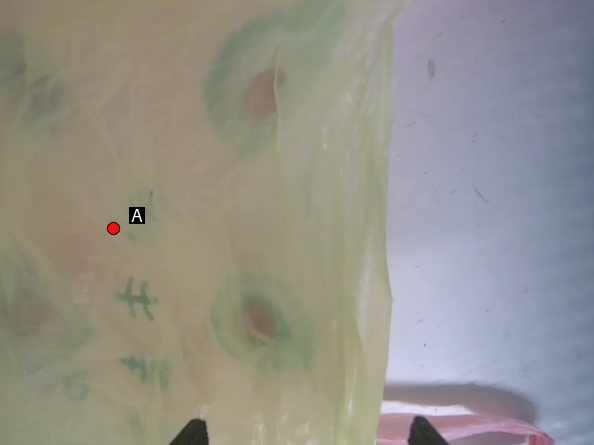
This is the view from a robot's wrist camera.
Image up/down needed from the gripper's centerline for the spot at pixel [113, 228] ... Up.
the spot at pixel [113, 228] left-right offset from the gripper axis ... Left by 9.6 cm.
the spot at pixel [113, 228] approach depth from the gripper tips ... 7.9 cm.
